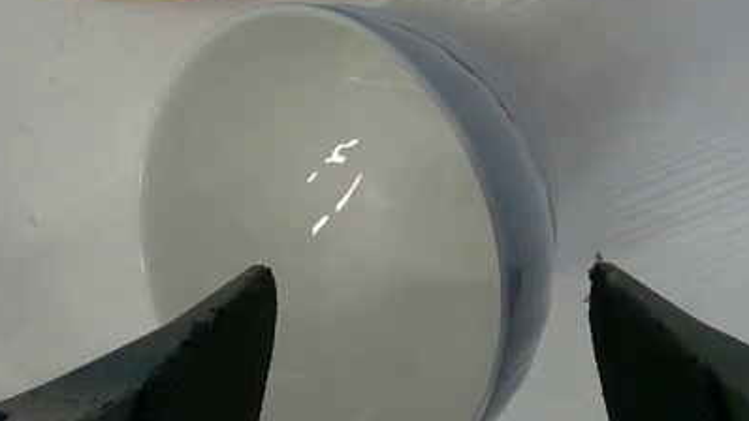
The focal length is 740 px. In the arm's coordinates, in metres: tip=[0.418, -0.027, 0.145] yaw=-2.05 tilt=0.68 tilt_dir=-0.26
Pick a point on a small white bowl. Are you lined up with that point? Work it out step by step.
Small white bowl: pixel (411, 130)
Going straight down, the gripper lands at: (499, 154)
Offset right in the image ≈ -0.031 m
Offset up in the image ≈ 0.009 m
Image right, in the arm's axes = (cos(yaw), sin(yaw)) = (cos(-2.05), sin(-2.05)) = (-0.461, -0.887)
Image up, in the arm's axes = (-sin(yaw), cos(yaw)) = (0.887, -0.461)
Move = offset right × image right + offset up × image up = -0.031 × (-0.461, -0.887) + 0.009 × (0.887, -0.461) = (0.022, 0.023) m
New position = tip + move = (0.418, -0.027) + (0.022, 0.023) = (0.440, -0.004) m
Length of the move = √(0.022² + 0.023²) = 0.032 m
Lined up (within 0.02 m)? 0.032 ≥ 0.02, so no
